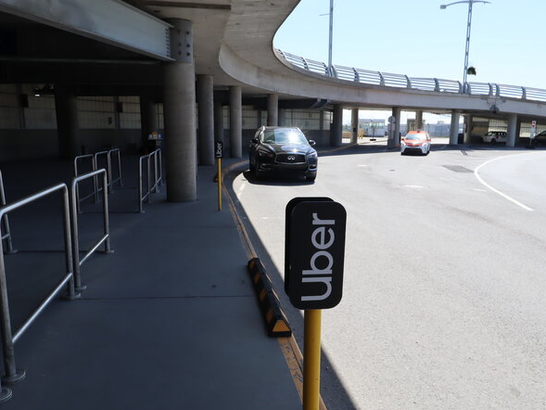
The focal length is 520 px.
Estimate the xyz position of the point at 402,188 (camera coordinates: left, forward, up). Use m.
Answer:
(-3.97, 15.98, 0.48)

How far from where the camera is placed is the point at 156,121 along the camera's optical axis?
36.2 metres

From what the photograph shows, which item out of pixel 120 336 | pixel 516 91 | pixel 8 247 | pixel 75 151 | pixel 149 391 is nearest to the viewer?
pixel 149 391

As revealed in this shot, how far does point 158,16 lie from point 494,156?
2844 centimetres

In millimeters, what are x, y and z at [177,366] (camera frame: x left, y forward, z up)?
(730, 3916, -1236)

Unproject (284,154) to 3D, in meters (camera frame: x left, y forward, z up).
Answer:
(-0.35, 16.58, 1.58)

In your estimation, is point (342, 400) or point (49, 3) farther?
point (49, 3)

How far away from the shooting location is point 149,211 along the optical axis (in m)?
10.9

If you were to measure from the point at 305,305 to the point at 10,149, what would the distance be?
2586 cm

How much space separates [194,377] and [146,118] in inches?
1211

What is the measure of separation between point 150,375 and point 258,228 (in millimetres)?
5857

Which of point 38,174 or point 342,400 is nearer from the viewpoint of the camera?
point 342,400

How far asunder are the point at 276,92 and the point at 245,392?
29.8m

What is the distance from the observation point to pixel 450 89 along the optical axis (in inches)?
1893

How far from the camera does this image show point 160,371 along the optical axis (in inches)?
151

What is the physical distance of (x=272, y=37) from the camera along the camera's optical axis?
1712cm

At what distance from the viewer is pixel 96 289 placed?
5752 mm

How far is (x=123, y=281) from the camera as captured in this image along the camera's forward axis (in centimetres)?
605

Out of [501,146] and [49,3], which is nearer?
[49,3]

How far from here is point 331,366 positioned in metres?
4.14

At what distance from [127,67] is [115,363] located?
54.9 ft

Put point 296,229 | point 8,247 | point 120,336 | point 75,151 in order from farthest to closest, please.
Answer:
point 75,151 > point 8,247 > point 120,336 > point 296,229

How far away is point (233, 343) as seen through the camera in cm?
435
